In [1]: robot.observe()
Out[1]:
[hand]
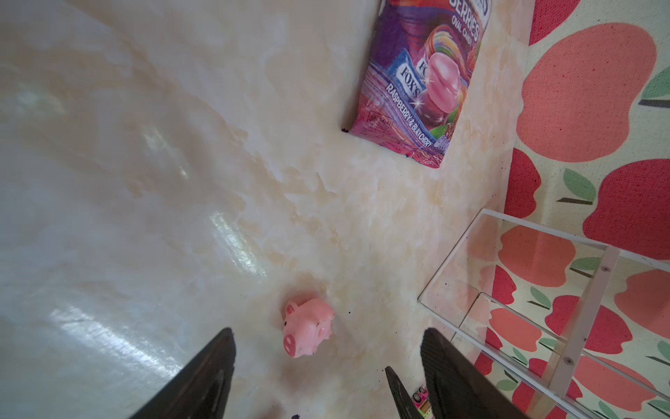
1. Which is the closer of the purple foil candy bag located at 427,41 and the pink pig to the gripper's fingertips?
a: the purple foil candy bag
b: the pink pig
b: the pink pig
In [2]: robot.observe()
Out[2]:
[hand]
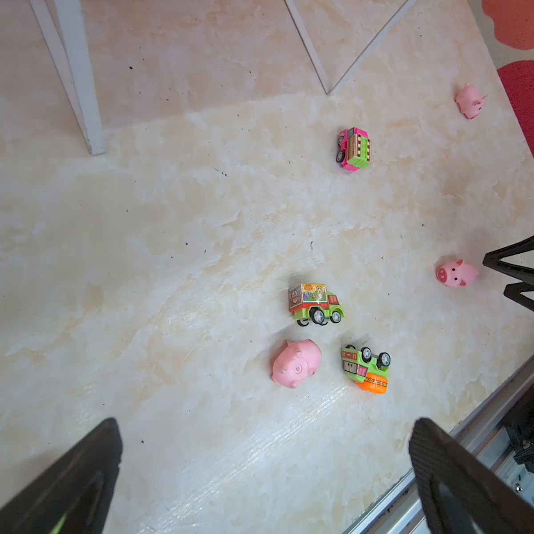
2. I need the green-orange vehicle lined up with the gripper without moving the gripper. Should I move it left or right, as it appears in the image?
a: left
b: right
a: left
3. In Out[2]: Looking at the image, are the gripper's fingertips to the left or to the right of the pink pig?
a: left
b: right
a: left
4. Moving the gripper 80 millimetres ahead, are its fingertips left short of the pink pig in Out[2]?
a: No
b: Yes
b: Yes
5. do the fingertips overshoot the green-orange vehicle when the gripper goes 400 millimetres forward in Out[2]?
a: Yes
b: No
a: Yes
